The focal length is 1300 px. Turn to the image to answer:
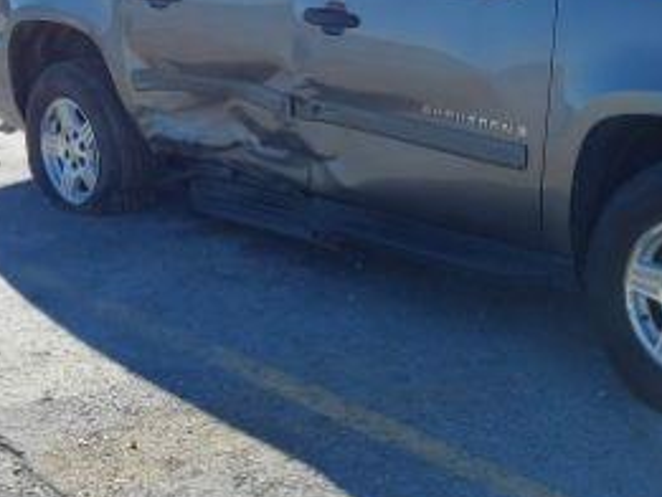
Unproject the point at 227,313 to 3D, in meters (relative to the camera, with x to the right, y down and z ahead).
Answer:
(-0.40, 0.25, 5.20)

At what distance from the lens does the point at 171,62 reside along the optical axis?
18.9 ft

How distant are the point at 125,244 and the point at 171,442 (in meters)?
2.22

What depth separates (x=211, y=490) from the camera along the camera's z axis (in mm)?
3758

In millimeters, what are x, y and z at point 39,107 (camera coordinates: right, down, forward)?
(-1428, -701, 6678)

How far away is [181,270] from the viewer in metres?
5.76

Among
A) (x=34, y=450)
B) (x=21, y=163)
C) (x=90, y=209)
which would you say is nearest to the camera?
(x=34, y=450)

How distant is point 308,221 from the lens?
17.5ft

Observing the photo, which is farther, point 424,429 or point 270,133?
point 270,133

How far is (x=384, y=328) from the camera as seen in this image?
4.99 meters

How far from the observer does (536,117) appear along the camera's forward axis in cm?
427

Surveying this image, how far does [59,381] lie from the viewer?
4.57 metres

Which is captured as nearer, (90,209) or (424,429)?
(424,429)

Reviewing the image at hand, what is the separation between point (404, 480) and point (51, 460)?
3.41ft

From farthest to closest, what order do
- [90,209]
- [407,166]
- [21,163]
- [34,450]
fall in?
[21,163]
[90,209]
[407,166]
[34,450]

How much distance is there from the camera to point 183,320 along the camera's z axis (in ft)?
16.8

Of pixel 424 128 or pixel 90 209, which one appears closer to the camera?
pixel 424 128

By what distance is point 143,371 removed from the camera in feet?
15.2

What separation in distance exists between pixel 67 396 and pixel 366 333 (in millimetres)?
1123

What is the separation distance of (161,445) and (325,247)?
153 cm

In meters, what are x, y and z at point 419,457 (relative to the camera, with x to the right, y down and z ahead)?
(0.27, 0.63, 3.92)

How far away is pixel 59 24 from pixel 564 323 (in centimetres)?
295

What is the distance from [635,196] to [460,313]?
126 cm
